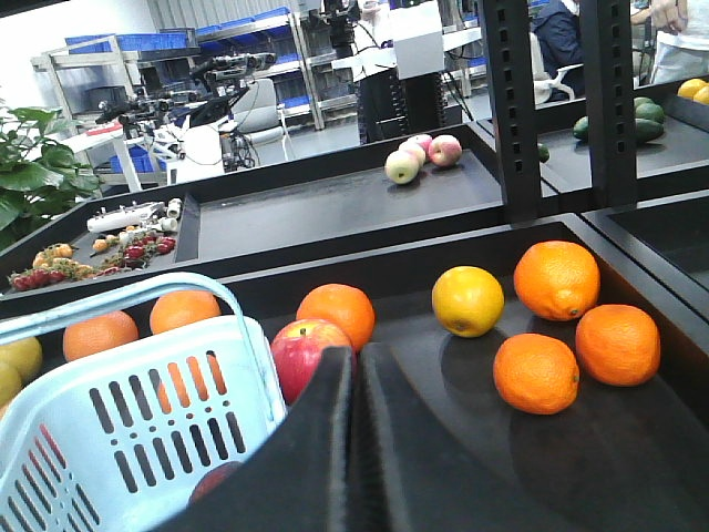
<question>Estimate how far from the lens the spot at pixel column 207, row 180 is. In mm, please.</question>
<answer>That's 1595 mm.</answer>
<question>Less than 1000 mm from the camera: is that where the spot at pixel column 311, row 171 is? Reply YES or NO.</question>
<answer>NO.</answer>
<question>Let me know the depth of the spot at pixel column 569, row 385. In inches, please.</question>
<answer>Maybe 19.0 in.</answer>
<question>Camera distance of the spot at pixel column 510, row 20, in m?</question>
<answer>The depth is 0.700 m.</answer>
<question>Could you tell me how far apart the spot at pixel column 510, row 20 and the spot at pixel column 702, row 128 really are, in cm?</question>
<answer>That's roughly 79.7 cm.</answer>
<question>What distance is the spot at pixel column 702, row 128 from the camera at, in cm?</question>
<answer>About 124.2 cm.</answer>
